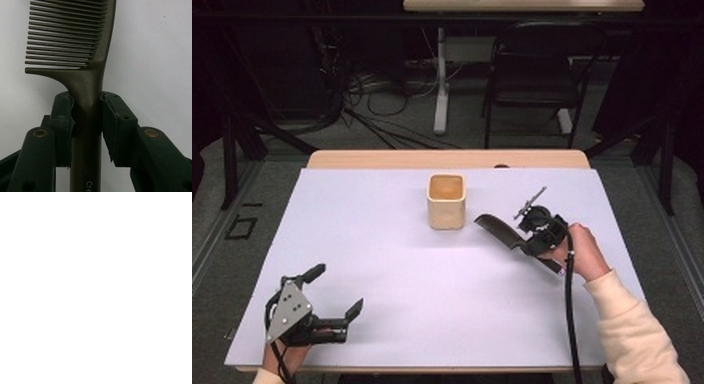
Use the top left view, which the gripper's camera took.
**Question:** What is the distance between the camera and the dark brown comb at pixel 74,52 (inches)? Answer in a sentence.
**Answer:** The dark brown comb at pixel 74,52 sits 3.7 in from the camera.

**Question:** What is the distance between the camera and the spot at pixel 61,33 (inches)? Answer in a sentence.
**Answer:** The spot at pixel 61,33 sits 3.7 in from the camera.

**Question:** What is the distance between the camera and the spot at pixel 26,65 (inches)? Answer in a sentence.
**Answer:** The spot at pixel 26,65 sits 4.9 in from the camera.

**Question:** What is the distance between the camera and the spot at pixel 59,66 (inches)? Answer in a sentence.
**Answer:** The spot at pixel 59,66 sits 3.7 in from the camera.

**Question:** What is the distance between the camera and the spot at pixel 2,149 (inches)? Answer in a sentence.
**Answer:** The spot at pixel 2,149 sits 4.7 in from the camera.

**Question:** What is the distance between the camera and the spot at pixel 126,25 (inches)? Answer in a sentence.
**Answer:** The spot at pixel 126,25 sits 5.6 in from the camera.

